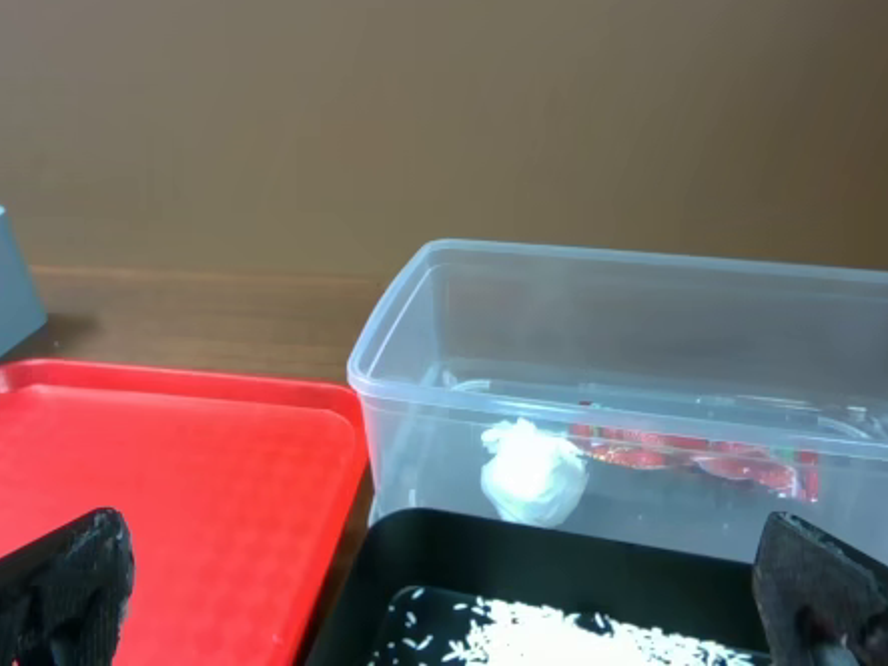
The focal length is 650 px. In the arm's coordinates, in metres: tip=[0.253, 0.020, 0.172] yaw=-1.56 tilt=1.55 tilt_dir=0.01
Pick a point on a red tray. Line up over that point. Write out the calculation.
Red tray: at (219, 456)
Going straight down, the gripper lands: below the picture
Error right in the picture ≈ -0.134 m
Error up in the picture ≈ 0.241 m
Picture right, in the arm's axes = (cos(yaw), sin(yaw)) = (cos(-1.56), sin(-1.56)) = (0.011, -1.000)
Picture up, in the arm's axes = (-sin(yaw), cos(yaw)) = (1.000, 0.011)
Move = error right × picture right + error up × picture up = -0.134 × (0.011, -1.000) + 0.241 × (1.000, 0.011) = (0.240, 0.137) m
Goal = tip + move = (0.253, 0.020) + (0.240, 0.137) = (0.493, 0.157) m
Length of the move = √(0.240² + 0.137²) = 0.276 m
Lined up before the move (within 0.02 m)? 0.276 ≥ 0.02, so no
